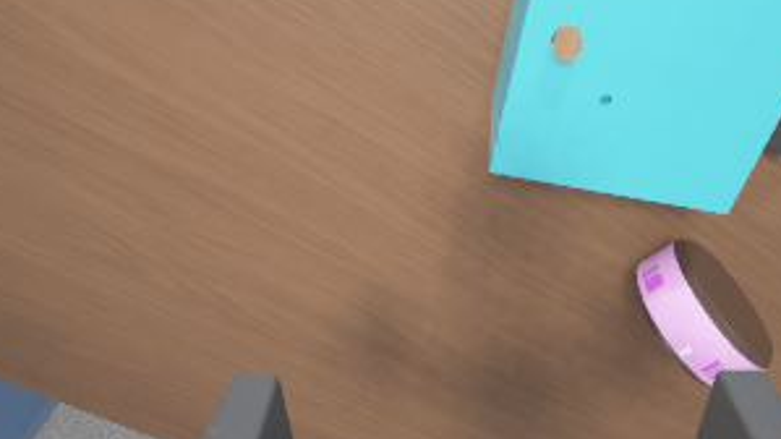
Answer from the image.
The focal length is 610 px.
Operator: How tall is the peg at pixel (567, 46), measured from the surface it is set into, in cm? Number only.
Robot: 0.7
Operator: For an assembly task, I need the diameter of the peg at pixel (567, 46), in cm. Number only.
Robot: 1.1
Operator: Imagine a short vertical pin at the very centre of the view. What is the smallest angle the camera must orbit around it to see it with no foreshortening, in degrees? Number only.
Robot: 53
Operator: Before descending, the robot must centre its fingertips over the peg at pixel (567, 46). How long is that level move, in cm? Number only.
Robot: 4.2
